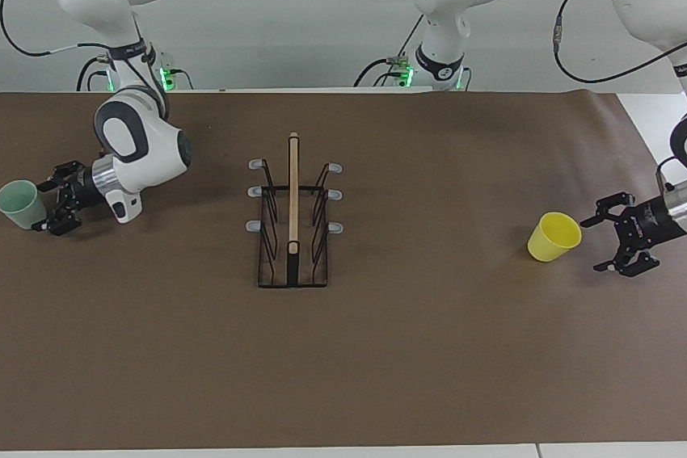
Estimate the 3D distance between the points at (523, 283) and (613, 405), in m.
0.236
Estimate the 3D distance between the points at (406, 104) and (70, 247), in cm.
83.0
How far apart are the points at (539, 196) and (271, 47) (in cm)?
117.7
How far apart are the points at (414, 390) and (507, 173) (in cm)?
53.8
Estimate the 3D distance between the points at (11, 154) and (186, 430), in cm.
72.2
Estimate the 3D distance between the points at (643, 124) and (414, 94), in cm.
55.7
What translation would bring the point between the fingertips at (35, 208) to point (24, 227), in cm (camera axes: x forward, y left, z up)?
0.0, 2.3, -3.7
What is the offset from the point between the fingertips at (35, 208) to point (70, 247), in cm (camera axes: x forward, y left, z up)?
-0.2, -7.0, -7.7
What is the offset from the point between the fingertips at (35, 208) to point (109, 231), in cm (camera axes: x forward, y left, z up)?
1.9, -14.0, -4.7
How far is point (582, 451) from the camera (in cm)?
78.7
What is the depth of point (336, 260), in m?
0.977
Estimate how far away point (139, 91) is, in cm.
90.5
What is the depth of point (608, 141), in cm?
117.2
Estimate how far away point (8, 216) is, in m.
0.991
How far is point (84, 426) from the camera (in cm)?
79.6
